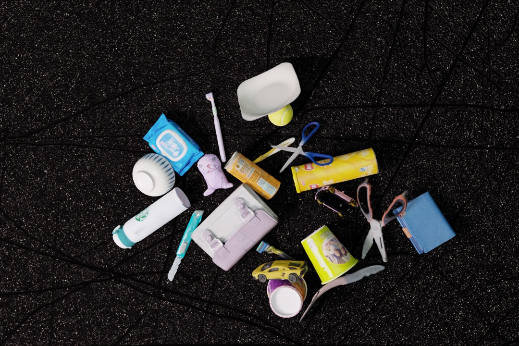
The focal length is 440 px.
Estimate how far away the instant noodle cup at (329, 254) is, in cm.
114.3
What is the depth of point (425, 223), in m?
1.116
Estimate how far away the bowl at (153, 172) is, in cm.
117.6
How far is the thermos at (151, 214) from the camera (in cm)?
120.5
